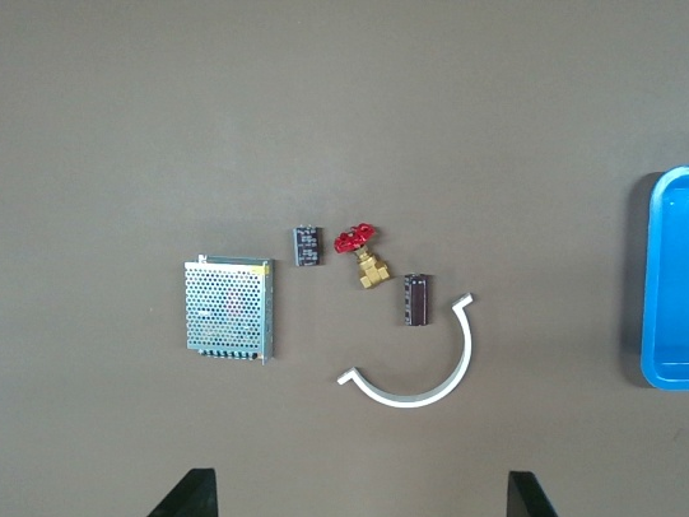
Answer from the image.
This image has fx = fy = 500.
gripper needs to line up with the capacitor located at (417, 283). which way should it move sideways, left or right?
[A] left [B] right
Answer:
B
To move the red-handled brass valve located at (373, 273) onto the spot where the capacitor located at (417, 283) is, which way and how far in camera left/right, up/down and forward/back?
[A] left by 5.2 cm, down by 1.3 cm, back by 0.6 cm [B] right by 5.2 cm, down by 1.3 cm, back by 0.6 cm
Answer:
B
